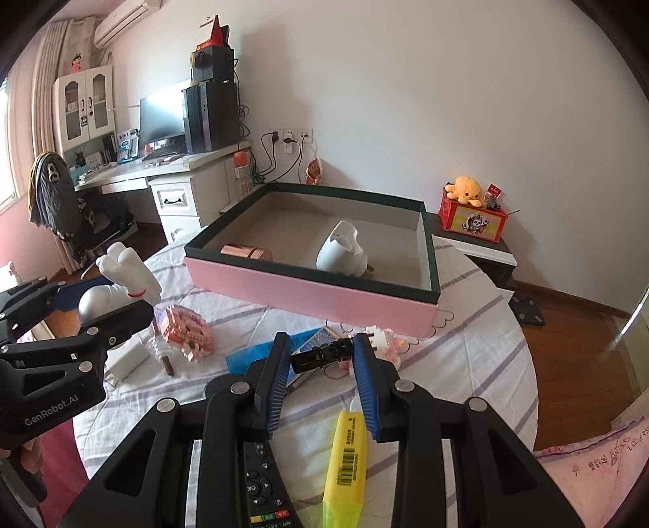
[request] How far is the small pink box at (x=248, y=252) from the spot at pixel (x=342, y=277), in millimeters?
[reply] Approximately 111 millimetres
[request] How far is the black remote control at (x=264, y=487) from the spot at pixel (x=292, y=451), in millimeters?
[reply] Approximately 39 millimetres
[request] How far is the pink brick-built model at (x=187, y=331) from the yellow highlighter at (x=346, y=459), in millimeters?
[reply] Approximately 167 millimetres
